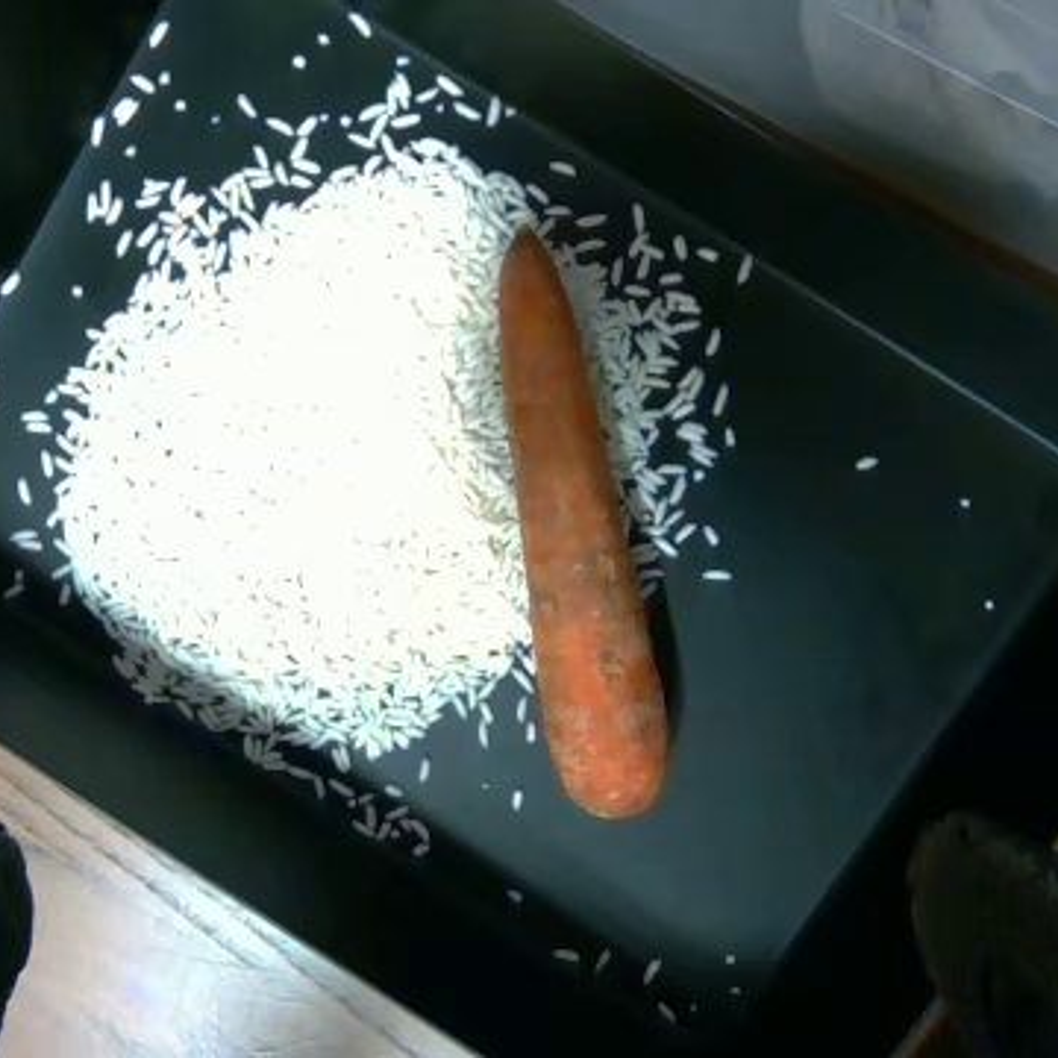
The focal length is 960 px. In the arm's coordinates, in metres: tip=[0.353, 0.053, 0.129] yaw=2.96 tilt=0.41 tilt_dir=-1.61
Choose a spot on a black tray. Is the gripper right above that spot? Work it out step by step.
Black tray: pixel (889, 703)
Where the gripper would land: (490, 642)
Gap right in the picture ≈ 0.094 m
Gap up in the picture ≈ -0.012 m
Picture right, in the arm's axes = (cos(yaw), sin(yaw)) = (cos(2.96), sin(2.96)) = (-0.984, 0.181)
Picture up, in the arm's axes = (-sin(yaw), cos(yaw)) = (-0.181, -0.984)
Move = gap right * picture right + gap up * picture up = 0.094 * (-0.984, 0.181) + (-0.012) * (-0.181, -0.984) = (-0.090, 0.029) m
Goal = tip + move = (0.353, 0.053) + (-0.090, 0.029) = (0.263, 0.082) m
Length of the move = sqrt((-0.090)^2 + 0.029^2) = 0.095 m
Lined up (within 0.02 m)? 0.095 >= 0.02, so no
